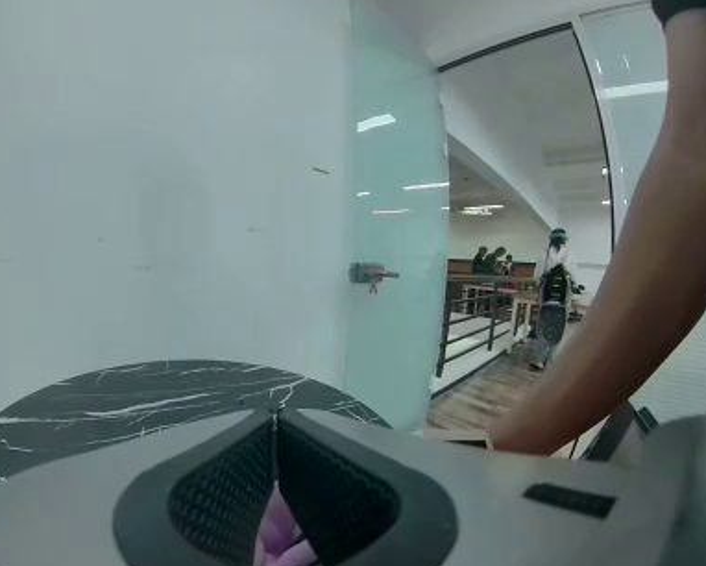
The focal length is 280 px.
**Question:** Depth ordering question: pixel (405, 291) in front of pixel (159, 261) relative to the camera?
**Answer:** Nope.

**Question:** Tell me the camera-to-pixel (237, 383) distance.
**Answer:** 64 cm.

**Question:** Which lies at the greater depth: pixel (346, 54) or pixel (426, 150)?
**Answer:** Pixel (426, 150).

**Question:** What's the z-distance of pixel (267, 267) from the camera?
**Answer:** 91 cm.

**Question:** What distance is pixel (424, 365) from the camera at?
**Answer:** 157 cm.

